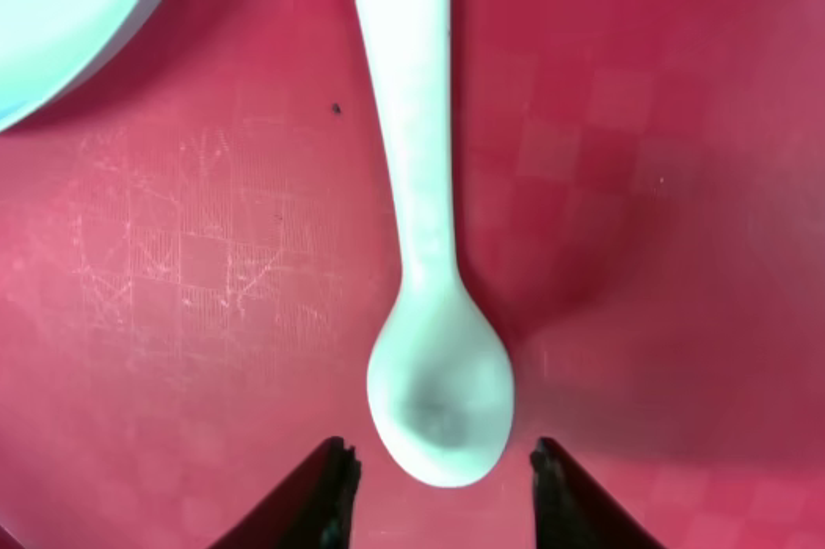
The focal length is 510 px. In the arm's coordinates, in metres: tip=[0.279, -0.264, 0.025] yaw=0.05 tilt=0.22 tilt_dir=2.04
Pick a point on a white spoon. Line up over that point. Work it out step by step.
White spoon: pixel (438, 369)
Where the gripper would land: (449, 407)
Offset right in the image ≈ -0.003 m
Offset up in the image ≈ 0.009 m
Image right, in the arm's axes = (cos(yaw), sin(yaw)) = (cos(0.05), sin(0.05)) = (0.999, 0.050)
Image up, in the arm's axes = (-sin(yaw), cos(yaw)) = (-0.050, 0.999)
Move = offset right * image right + offset up * image up = -0.003 * (0.999, 0.050) + 0.009 * (-0.050, 0.999) = (-0.003, 0.009) m
New position = tip + move = (0.279, -0.264) + (-0.003, 0.009) = (0.276, -0.255) m
Distance to move = sqrt((-0.003)^2 + 0.009^2) = 0.009 m
Lined up before moving (within 0.02 m)? 0.009 < 0.02, so yes
